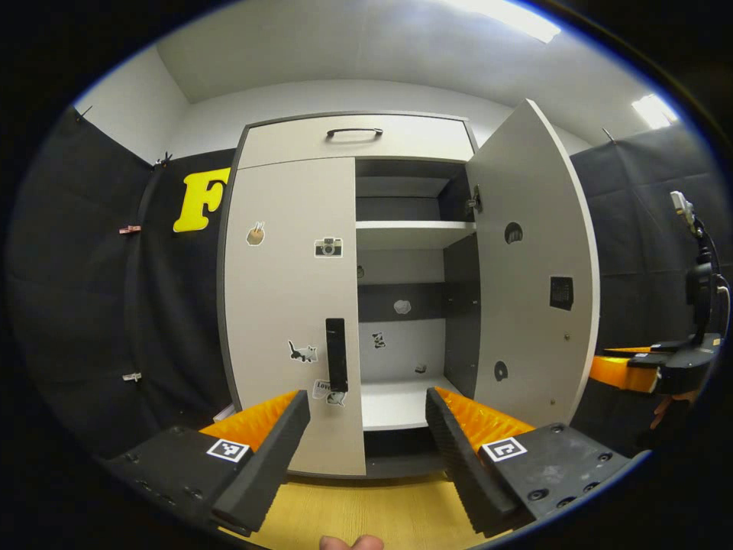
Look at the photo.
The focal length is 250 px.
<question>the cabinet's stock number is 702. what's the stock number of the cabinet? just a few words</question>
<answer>stock number 702</answer>
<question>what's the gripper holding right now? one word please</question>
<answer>nothing</answer>
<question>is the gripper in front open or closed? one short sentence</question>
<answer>the gripper is open.</answer>
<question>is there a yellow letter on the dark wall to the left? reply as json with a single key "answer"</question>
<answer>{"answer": "yes"}</answer>
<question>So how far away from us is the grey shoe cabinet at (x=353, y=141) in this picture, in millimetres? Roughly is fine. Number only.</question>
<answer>448</answer>
